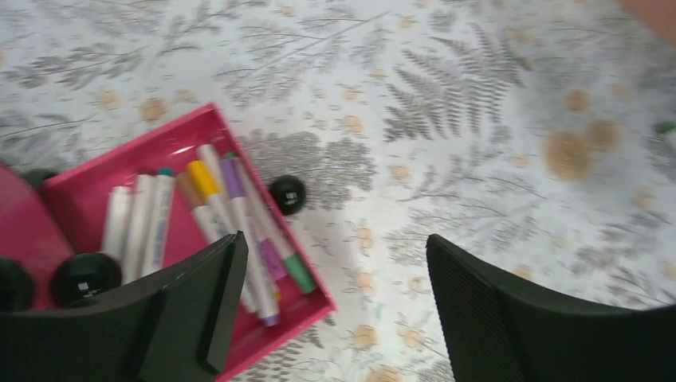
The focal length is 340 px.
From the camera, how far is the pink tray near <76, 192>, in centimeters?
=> 24.3cm or so.
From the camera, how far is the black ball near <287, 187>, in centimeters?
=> 24.7cm or so.
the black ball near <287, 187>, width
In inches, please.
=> I'd put it at 0.9in.
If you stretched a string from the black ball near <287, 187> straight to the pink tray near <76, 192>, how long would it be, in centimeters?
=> Best guess: 15.2cm.
